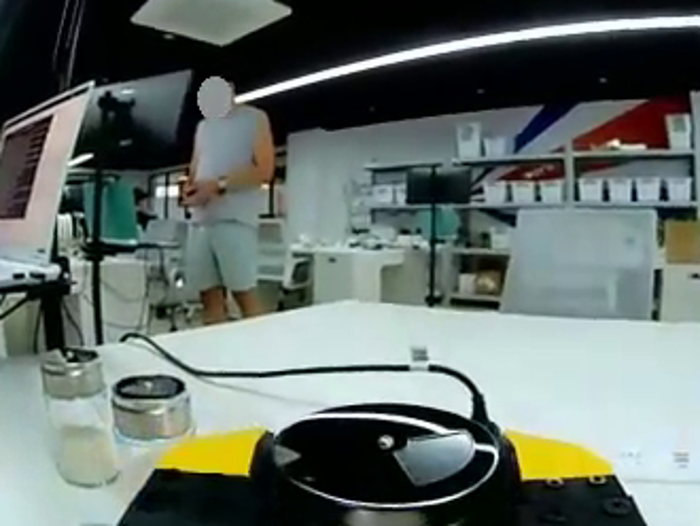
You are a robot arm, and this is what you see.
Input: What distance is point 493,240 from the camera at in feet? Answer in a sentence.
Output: The distance from the camera to point 493,240 is 16.5 feet.
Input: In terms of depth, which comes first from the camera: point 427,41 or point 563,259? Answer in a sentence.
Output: When point 427,41 and point 563,259 are compared by distance to the camera, the closer is point 563,259.
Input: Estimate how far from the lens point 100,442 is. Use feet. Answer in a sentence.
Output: From the lens, point 100,442 is about 0.8 feet away.
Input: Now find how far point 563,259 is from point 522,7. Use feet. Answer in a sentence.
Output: As the crow flies, point 522,7 to point 563,259 is 9.2 feet.
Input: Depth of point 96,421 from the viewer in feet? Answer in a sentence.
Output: From the lens, point 96,421 is about 0.8 feet away.
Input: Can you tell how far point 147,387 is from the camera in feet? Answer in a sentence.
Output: Relative to the camera, point 147,387 sits at a depth of 0.7 feet.
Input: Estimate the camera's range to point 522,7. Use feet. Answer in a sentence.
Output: The camera sees point 522,7 at a depth of 9.8 feet.
